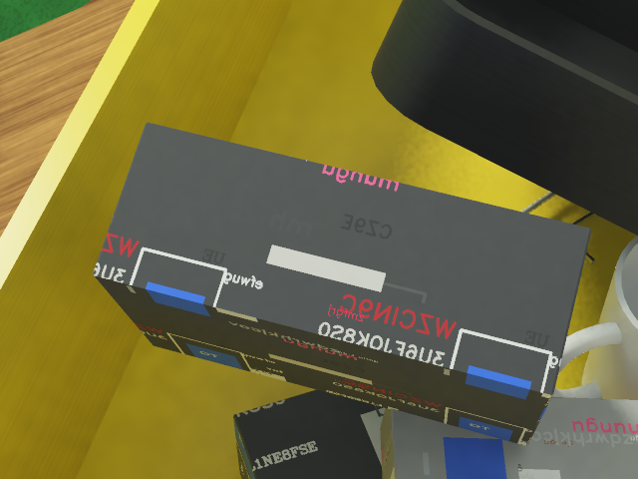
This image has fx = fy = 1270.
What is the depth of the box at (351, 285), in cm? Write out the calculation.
Real span: about 16.5 cm
Edge pixels: (110, 225), (565, 339)
Span in pixels = sqrt((565 - 110)^2 + (339 - 225)^2) = 469 px
Distance = focal length * real span / span in pixels = 1270 * 16.5 / 469 = 44.7 cm
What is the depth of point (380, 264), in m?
0.44
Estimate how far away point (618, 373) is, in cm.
58.7
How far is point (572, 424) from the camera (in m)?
0.53
